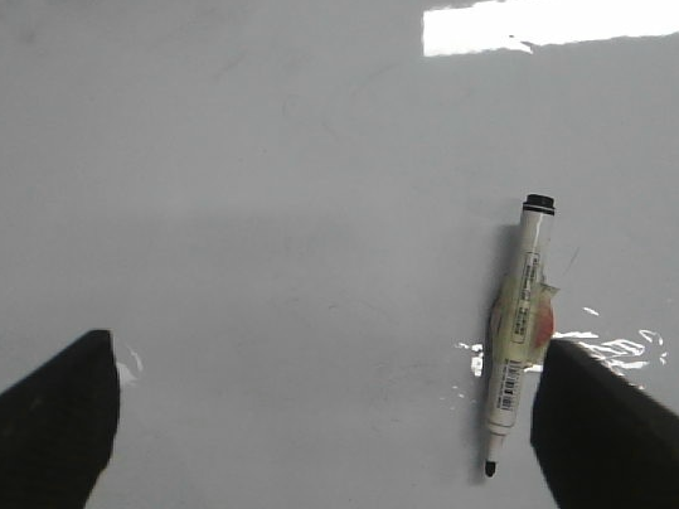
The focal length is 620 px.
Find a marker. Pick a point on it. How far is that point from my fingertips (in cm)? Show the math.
Where the fingertips would meet: pixel (327, 378), depth ~ 11.6 cm
Marker: pixel (520, 328), depth ~ 29.9 cm
Forward = object depth - fingertip depth = 29.9 - 11.6 = 18.3 cm
Right of the fingertips ~ 9.2 cm
Down from the fingertips ~ 2.8 cm
Straight-line distance = sqrt(forward**2 + right**2 + down**2) = sqrt(18.3**2 + 9.2**2 + 2.8**2) = 20.7 cm
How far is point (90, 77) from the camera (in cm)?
36.1
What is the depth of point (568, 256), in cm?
32.7
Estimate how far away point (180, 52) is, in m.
0.357
